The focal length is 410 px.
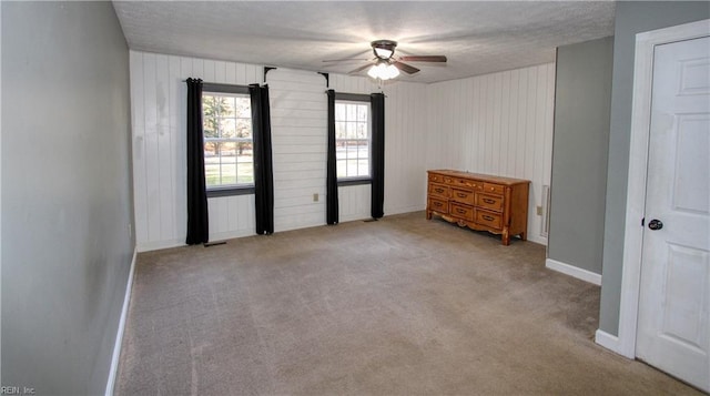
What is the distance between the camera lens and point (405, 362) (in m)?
2.63

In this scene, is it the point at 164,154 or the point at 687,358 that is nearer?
the point at 687,358

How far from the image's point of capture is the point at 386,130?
22.6ft

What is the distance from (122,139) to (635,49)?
3.92 m

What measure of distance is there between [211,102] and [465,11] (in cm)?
351

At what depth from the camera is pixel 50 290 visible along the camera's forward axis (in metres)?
1.23

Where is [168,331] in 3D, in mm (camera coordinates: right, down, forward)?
(-1377, 981, 3037)

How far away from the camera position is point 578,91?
4137mm

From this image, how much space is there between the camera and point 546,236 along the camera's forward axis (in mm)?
5367

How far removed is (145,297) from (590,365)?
11.4ft

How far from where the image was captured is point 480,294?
372cm

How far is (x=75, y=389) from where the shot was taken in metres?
1.46

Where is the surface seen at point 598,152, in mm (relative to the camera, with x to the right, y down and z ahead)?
(2365, -442, 4004)

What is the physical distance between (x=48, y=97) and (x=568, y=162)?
4380 millimetres

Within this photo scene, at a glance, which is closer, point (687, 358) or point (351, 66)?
point (687, 358)

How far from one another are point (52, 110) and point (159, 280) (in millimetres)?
3083

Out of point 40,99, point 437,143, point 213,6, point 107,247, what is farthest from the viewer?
point 437,143

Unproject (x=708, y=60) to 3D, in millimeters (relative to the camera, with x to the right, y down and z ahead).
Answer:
(1957, -762, 2283)

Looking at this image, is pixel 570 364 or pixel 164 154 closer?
pixel 570 364

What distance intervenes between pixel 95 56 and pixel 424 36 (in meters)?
2.70

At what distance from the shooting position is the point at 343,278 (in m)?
4.11

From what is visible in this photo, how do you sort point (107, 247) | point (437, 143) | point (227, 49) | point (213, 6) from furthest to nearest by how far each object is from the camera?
point (437, 143)
point (227, 49)
point (213, 6)
point (107, 247)

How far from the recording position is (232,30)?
3.74m
